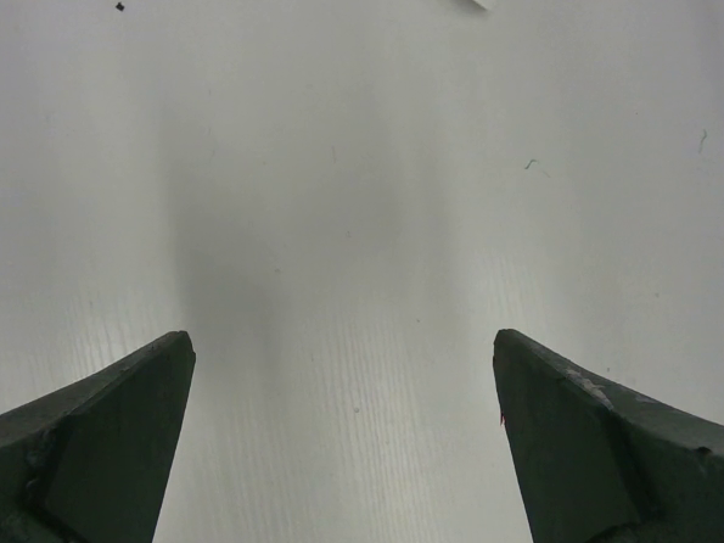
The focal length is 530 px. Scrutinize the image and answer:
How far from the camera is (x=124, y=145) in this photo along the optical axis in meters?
0.261

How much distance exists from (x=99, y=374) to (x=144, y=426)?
0.015 metres

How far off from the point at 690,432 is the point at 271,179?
0.236 metres

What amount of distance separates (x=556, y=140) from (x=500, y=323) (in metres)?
0.120

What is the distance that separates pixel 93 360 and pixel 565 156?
0.293 metres

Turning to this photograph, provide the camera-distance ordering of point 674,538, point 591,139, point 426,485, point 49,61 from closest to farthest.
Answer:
point 674,538 < point 49,61 < point 426,485 < point 591,139

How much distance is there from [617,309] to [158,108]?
0.294 m

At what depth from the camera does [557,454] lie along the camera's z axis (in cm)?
10.4

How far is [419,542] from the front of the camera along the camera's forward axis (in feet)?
0.956

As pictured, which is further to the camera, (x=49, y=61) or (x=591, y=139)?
(x=591, y=139)

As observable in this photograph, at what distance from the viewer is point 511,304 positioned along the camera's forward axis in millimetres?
315

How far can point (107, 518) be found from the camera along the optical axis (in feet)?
0.307

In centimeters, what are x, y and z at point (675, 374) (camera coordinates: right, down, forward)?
(20.4, 6.7, 34.4)

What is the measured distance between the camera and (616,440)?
0.082 m

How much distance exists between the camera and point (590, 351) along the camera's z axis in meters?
0.328

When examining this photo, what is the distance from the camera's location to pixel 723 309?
1.173 feet

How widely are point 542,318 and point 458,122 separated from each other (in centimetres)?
12.7

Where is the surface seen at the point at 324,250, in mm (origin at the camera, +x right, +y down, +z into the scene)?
(-21, -12, 285)

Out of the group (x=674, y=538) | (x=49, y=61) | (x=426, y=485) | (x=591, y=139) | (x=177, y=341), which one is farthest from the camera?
(x=591, y=139)

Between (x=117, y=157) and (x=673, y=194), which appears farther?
(x=673, y=194)

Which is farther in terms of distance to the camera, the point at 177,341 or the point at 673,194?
the point at 673,194

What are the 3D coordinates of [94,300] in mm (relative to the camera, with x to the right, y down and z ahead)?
(-131, 14, 253)

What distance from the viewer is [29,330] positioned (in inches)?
9.63
